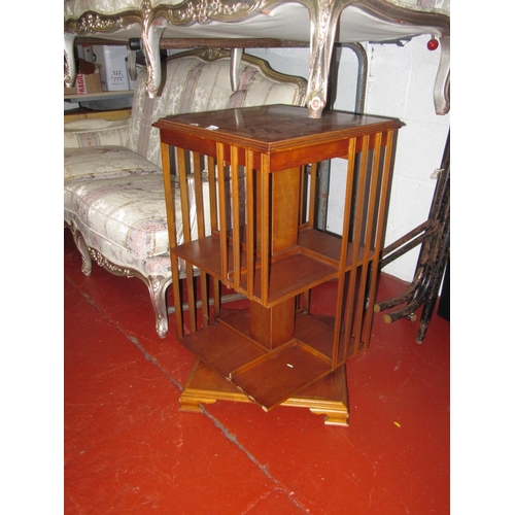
[request] Nearer to camera: the floral upholstered sofa @ (136, 172), or the black metal folding stand @ (425, 258)?
A) the floral upholstered sofa
B) the black metal folding stand
[reply] B) the black metal folding stand
[request] Estimate the actual length of the revolving bookcase @ (275, 250).
A) 0.87 m
B) 0.42 m
C) 0.60 m
[reply] A) 0.87 m
[request] For this image, determine the depth of the cardboard box @ (112, 67).
A) 3.53 m
B) 1.92 m
C) 1.04 m
D) 0.56 m
[reply] A) 3.53 m
